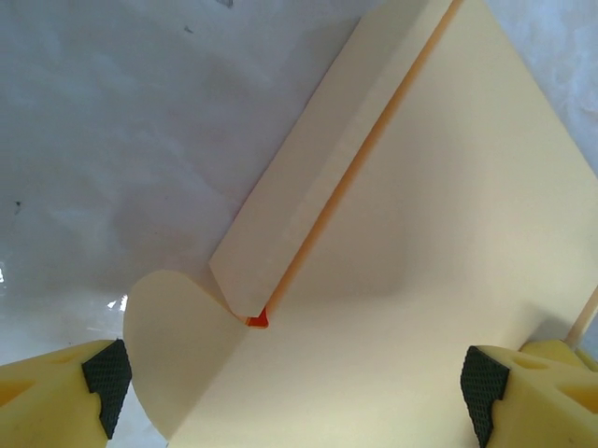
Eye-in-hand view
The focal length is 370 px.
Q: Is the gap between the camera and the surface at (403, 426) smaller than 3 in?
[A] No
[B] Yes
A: A
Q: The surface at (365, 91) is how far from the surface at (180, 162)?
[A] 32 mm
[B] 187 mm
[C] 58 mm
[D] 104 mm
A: C
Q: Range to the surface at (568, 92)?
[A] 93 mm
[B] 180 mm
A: B
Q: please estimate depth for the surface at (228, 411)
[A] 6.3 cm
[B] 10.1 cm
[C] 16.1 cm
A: B
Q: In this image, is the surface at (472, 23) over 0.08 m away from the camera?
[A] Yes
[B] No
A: A
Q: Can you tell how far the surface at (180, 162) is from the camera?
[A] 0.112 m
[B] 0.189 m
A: A
